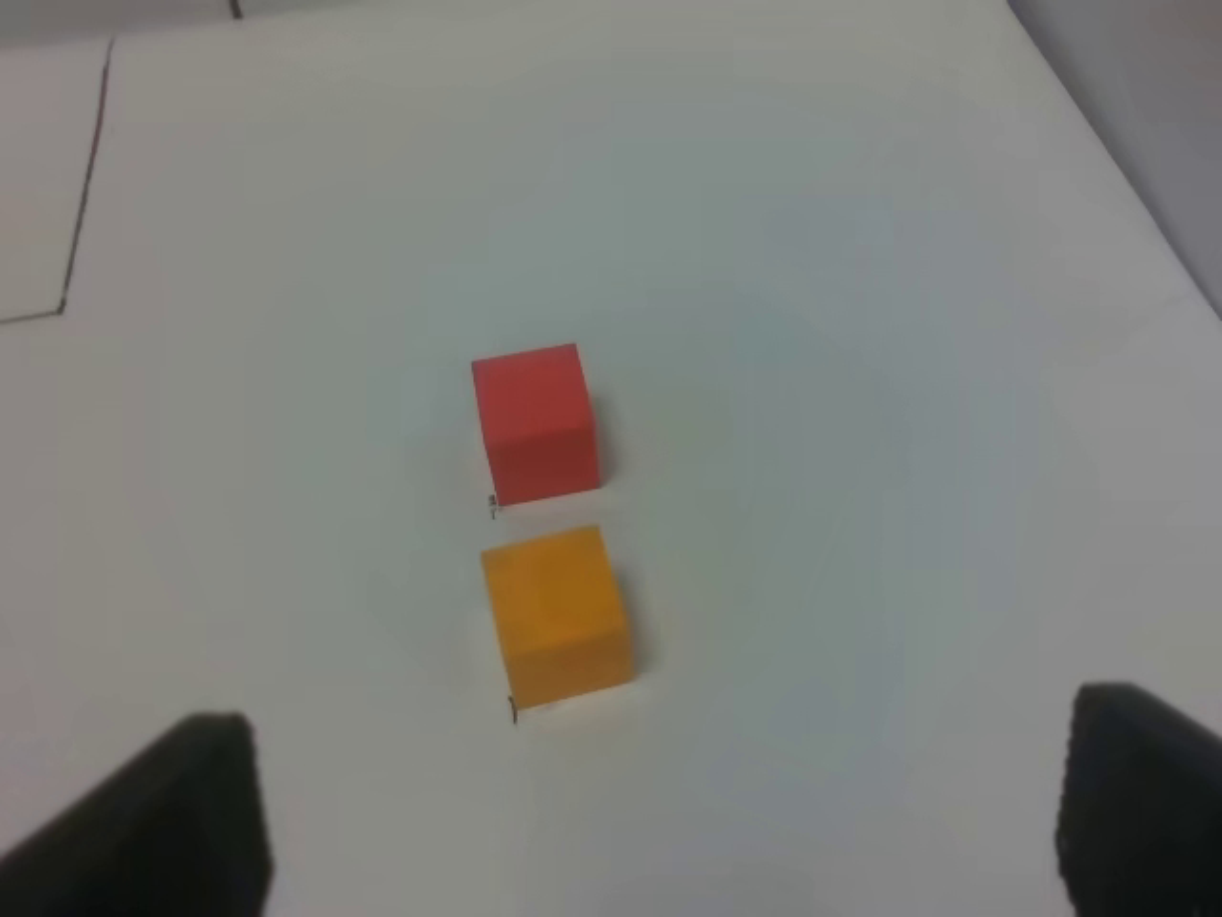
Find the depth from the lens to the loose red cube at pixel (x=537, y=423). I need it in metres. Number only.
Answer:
0.416
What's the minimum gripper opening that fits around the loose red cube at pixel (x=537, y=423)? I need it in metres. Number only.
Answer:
0.041
